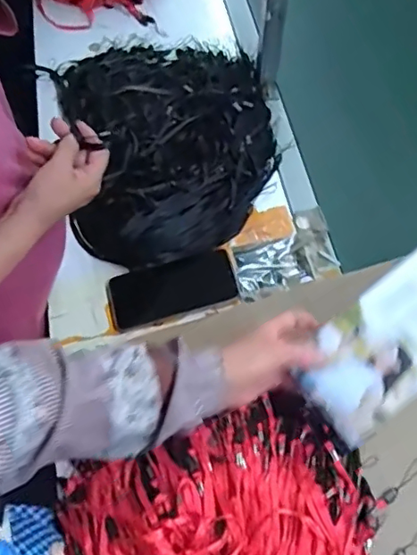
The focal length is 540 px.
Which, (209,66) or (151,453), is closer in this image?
(151,453)

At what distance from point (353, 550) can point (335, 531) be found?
0.031 meters

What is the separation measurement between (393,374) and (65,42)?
770 millimetres

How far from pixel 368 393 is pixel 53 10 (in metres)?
0.835

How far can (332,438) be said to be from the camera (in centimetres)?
60.7

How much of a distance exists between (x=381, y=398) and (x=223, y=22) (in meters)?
0.936

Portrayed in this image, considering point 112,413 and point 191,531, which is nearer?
point 112,413

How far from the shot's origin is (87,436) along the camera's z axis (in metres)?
0.448

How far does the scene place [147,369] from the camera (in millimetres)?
479

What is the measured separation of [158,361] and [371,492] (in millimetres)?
289

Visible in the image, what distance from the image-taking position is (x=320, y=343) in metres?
0.523

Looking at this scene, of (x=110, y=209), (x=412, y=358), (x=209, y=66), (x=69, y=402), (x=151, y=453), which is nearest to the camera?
(x=69, y=402)

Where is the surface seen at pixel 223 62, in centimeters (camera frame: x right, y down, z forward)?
(2.5, -35.4, 87.3)

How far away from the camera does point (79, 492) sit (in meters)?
0.589

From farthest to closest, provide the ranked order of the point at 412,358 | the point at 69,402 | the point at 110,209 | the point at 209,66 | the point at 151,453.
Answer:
the point at 209,66
the point at 110,209
the point at 151,453
the point at 412,358
the point at 69,402

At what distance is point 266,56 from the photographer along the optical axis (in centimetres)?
80.6

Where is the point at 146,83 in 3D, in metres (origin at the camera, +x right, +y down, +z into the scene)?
(-0.091, -0.288, 0.790)

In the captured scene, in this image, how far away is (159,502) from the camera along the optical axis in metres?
0.533

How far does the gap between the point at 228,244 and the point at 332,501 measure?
0.343 metres

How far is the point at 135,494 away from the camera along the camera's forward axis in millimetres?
561

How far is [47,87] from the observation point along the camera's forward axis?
0.893 meters

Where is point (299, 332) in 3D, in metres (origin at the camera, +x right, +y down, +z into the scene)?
(0.092, 0.055, 0.553)

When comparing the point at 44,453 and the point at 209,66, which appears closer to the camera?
the point at 44,453
